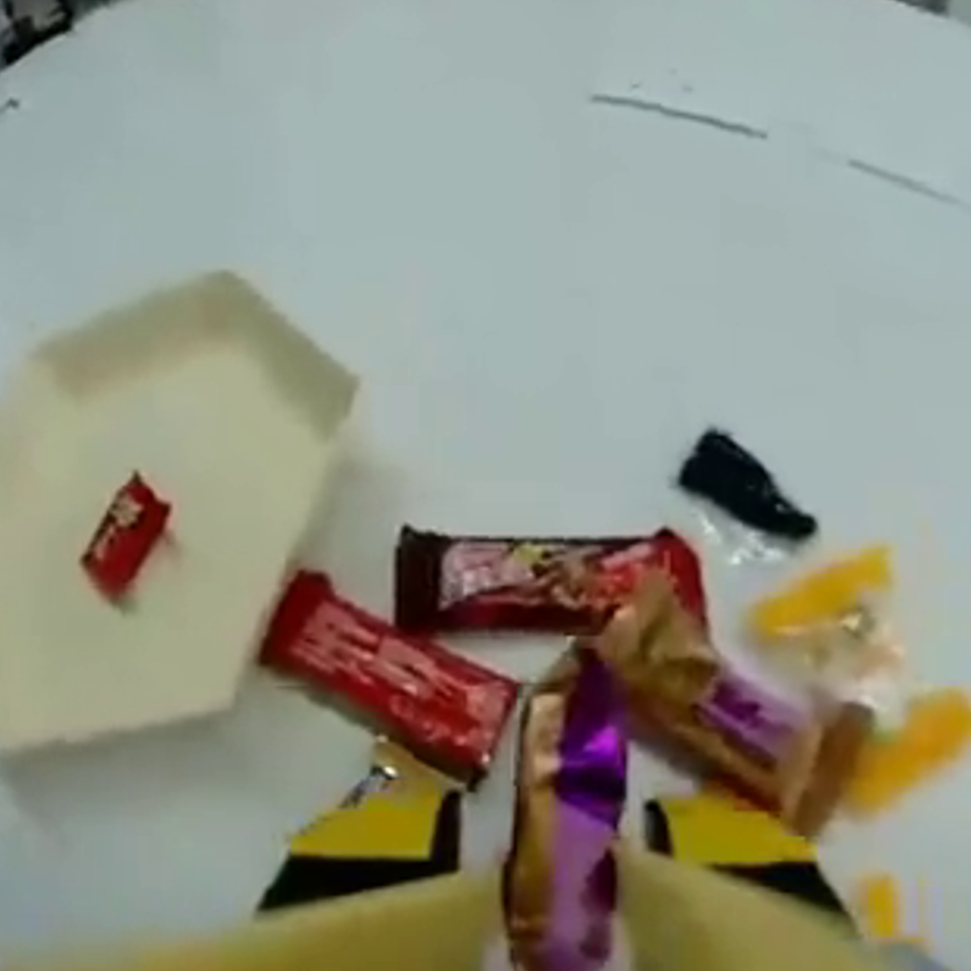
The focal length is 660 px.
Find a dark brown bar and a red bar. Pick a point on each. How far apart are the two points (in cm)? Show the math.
Dark brown bar: pixel (546, 574), depth ≈ 19.7 cm
Red bar: pixel (389, 675), depth ≈ 18.2 cm
Gap across the image ≈ 5.3 cm
Depth gap = 19.7 - 18.2 = 1.5 cm
Total distance = sqrt(gap across the image^2 + depth gap^2) = sqrt(5.3^2 + 1.5^2) = 5.5 cm
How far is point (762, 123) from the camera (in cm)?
36.6
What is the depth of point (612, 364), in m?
0.26
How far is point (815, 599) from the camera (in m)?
0.19
